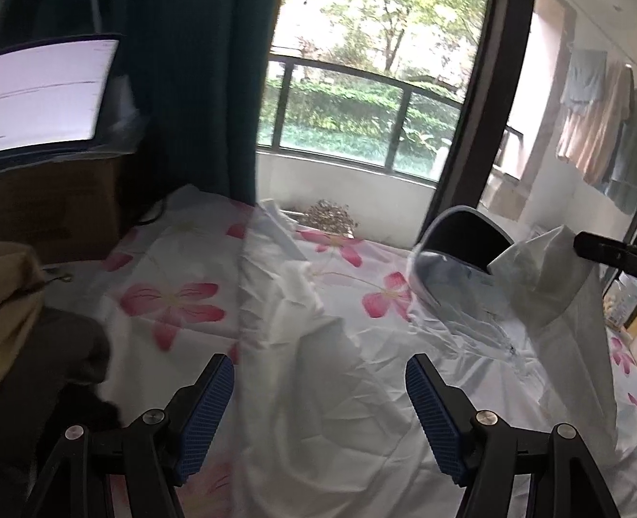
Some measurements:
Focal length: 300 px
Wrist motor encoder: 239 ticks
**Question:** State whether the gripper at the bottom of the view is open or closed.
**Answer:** Open, with its fingers apart.

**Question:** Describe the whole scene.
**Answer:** A white cloth or garment lies crumpled on a surface covered with white fabric printed with pink flowers, with two dark gripper fingers in the foreground and another dark tool at the right edge. A lit screen sits on a brown box at the left beside a dark curtain. Behind, a glass-panelled balcony railing looks out on greenery, and clothes hang at the upper right.

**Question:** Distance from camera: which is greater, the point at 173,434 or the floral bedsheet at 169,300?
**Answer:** The floral bedsheet at 169,300

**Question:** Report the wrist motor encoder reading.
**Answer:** 239 ticks

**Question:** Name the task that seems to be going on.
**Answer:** Apparently handling or folding white fabric.

